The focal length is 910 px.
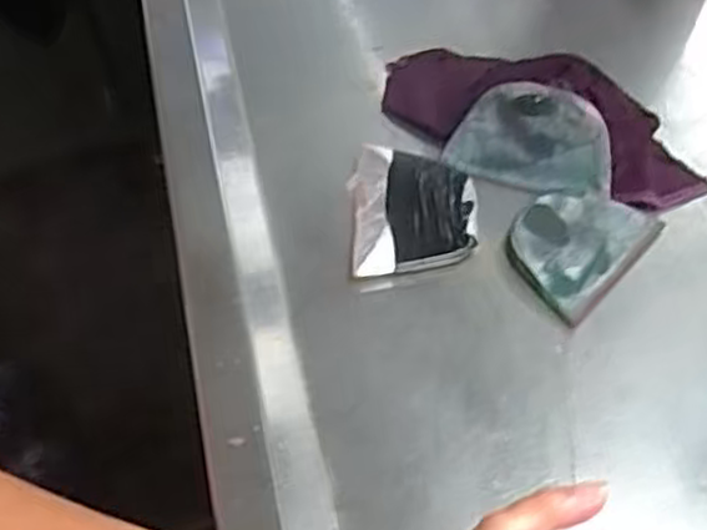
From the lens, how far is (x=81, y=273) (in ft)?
3.88

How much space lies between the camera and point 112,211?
127.3 cm

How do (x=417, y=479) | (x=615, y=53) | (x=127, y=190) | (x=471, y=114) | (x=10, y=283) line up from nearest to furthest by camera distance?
(x=417, y=479)
(x=471, y=114)
(x=615, y=53)
(x=10, y=283)
(x=127, y=190)

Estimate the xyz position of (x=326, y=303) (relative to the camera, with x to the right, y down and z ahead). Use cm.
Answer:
(-1.2, 1.8, 41.6)

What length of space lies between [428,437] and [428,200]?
13.0 centimetres

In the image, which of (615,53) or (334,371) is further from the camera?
(615,53)

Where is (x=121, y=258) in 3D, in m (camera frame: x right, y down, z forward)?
(-0.284, -0.005, 1.181)

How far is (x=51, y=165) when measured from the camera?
4.471 ft

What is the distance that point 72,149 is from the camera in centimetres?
137.0

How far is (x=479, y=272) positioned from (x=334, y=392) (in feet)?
0.31

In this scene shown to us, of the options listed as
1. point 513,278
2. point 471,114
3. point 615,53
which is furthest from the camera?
point 615,53

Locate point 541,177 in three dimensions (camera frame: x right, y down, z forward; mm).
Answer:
(96, -44, 459)

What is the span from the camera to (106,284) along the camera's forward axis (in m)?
1.16

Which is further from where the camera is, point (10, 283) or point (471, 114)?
point (10, 283)

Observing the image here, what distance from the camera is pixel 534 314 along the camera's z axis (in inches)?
16.36

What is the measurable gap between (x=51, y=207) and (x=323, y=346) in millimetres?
968

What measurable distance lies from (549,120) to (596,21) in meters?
0.22

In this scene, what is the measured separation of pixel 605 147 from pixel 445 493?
20.7 cm

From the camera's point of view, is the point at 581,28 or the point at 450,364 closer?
the point at 450,364

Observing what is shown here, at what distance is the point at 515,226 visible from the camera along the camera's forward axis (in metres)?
0.44

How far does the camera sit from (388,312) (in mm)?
413

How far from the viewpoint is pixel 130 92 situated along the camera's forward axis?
147.7 centimetres

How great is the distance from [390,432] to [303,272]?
0.09 m
